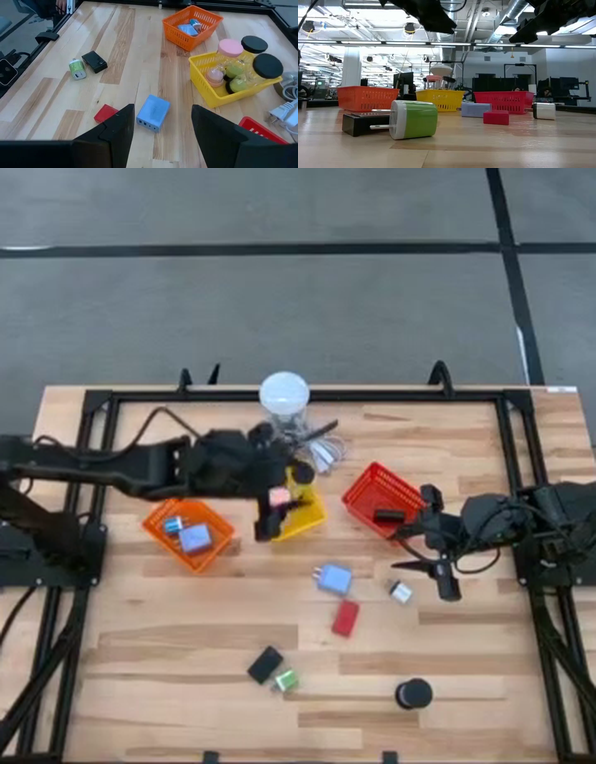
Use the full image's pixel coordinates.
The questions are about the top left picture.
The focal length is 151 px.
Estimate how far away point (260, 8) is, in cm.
57.4
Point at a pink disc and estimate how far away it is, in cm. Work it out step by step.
Position in the image: (230, 46)
Endpoints: (217, 46), (243, 49)
Span in the image = √((243 − 217)² + (49 − 46)²) = 26 px
True span ≈ 4.6 cm
Distance = focal length × true span ÷ span in the image = 151 × 4.6 ÷ 26 = 26.7 cm
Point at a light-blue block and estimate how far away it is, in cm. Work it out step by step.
Position in the image: (152, 112)
Endpoints: (146, 128), (160, 98)
Span in the image = √((160 − 146)² + (128 − 98)²) = 33 px
True span ≈ 6.1 cm
Distance = focal length × true span ÷ span in the image = 151 × 6.1 ÷ 33 = 27.9 cm
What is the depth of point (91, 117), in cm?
28.7
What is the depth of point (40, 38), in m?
0.424
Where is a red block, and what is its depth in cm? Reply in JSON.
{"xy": [106, 113], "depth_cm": 27.6}
